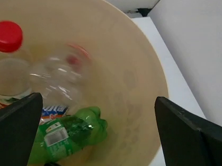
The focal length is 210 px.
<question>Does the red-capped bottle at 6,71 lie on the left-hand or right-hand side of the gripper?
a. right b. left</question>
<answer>b. left</answer>
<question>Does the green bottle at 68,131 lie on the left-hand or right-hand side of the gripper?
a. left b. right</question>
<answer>a. left</answer>
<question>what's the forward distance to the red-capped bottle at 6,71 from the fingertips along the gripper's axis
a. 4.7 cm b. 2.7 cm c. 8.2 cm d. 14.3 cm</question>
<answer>c. 8.2 cm</answer>
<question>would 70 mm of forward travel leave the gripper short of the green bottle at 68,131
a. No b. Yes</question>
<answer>a. No</answer>
